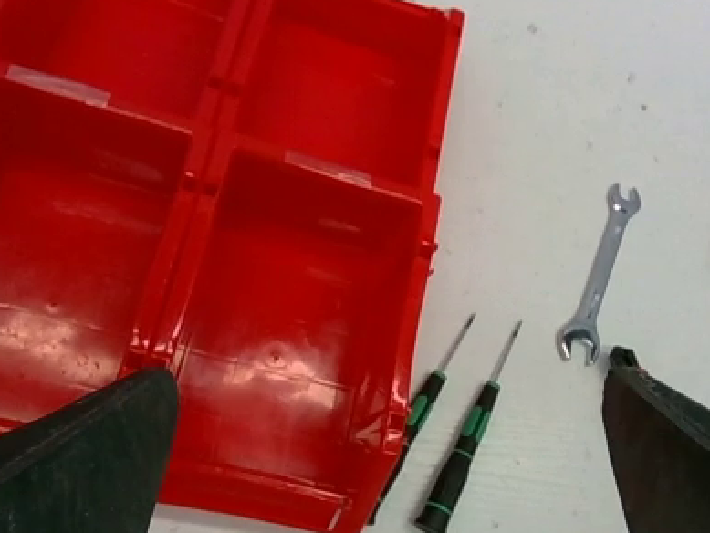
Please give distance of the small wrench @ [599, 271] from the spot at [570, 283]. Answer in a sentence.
The segment joining the small wrench @ [599, 271] and the spot at [570, 283] has a length of 0.026 m.
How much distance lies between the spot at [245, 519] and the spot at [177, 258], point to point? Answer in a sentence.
A straight line from the spot at [245, 519] to the spot at [177, 258] would be 0.144 m long.
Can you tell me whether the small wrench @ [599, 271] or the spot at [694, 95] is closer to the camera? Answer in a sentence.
Checking the small wrench @ [599, 271] against the spot at [694, 95], the one with less depth is the small wrench @ [599, 271].
